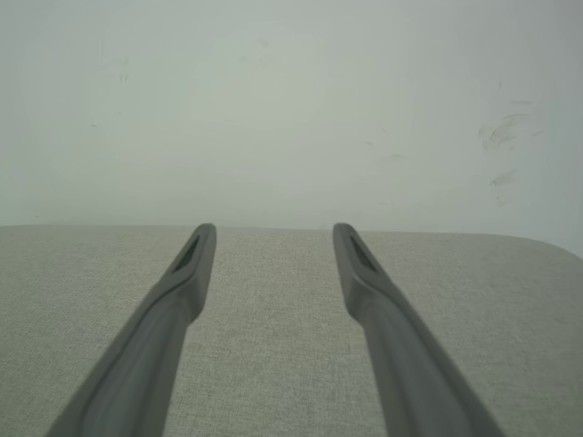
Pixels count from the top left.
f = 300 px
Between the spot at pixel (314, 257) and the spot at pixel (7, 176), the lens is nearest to the spot at pixel (314, 257).
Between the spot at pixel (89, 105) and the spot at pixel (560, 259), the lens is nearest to the spot at pixel (560, 259).
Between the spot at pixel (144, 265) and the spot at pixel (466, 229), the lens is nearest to the spot at pixel (144, 265).
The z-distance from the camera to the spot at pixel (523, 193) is 598 millimetres.
